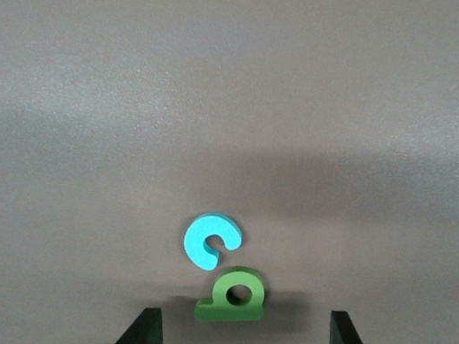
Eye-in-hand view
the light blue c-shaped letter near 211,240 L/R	left
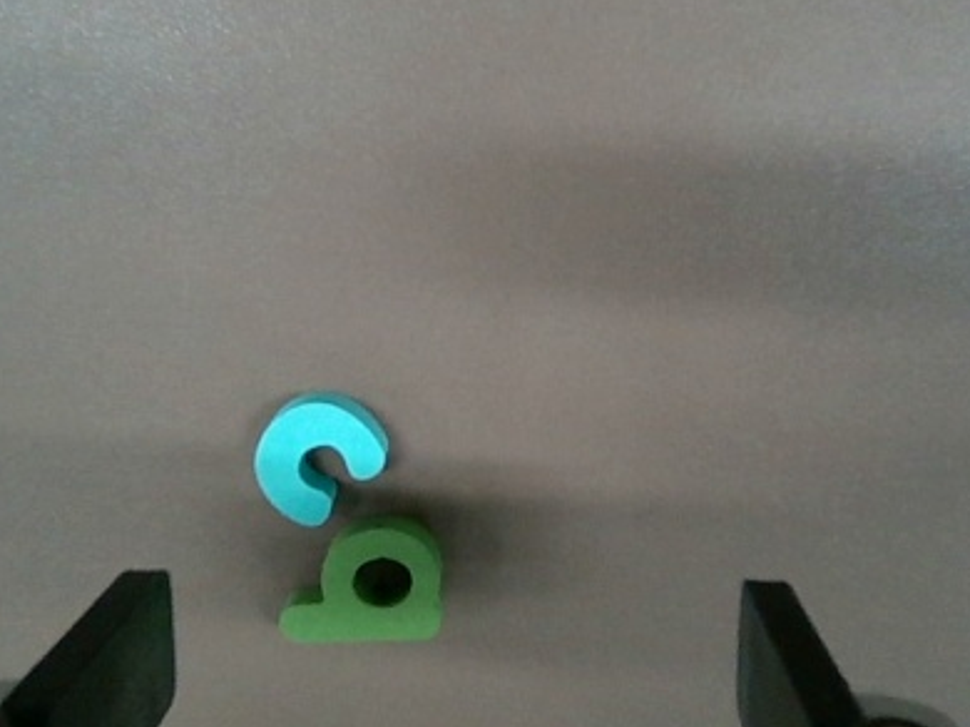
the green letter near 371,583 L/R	left
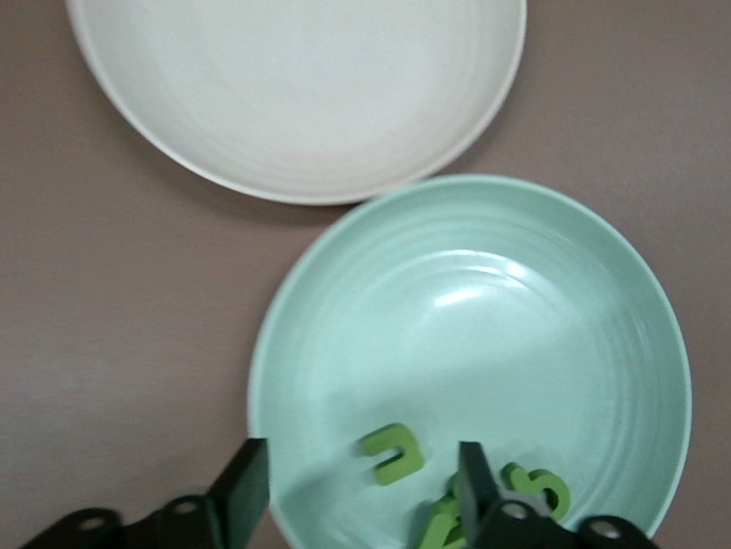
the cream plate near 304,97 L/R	left
